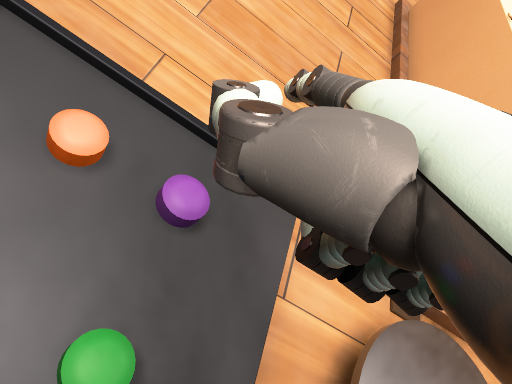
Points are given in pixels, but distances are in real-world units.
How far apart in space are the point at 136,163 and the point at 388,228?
26.0 centimetres

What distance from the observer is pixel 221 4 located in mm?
542

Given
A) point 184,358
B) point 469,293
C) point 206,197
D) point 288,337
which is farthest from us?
point 288,337

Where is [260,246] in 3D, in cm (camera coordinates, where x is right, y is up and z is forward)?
(0.4, -4.8, 33.1)

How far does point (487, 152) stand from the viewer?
0.205 feet

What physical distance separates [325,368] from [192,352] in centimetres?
16.1

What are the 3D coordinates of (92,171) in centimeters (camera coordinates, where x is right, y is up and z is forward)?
(-12.2, 1.5, 27.8)

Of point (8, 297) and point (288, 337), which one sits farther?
point (288, 337)

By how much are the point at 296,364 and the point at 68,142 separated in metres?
0.270

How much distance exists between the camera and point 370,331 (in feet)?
1.352

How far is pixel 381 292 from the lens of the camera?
13.3 cm

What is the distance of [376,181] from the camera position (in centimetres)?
7.4

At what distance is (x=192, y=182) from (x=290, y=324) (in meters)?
0.172

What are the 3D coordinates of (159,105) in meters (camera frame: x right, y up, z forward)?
(-0.086, 0.077, 0.332)

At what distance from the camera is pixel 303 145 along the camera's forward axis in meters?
0.083

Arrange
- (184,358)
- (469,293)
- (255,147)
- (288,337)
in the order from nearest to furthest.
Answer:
(469,293), (255,147), (184,358), (288,337)

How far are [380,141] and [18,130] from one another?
26.9cm

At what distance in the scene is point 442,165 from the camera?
67 millimetres

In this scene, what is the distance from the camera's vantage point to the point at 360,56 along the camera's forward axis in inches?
28.34

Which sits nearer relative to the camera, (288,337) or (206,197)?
(206,197)

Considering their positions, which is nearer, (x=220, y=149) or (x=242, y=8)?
(x=220, y=149)

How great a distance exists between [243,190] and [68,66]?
278mm

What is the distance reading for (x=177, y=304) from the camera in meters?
0.268
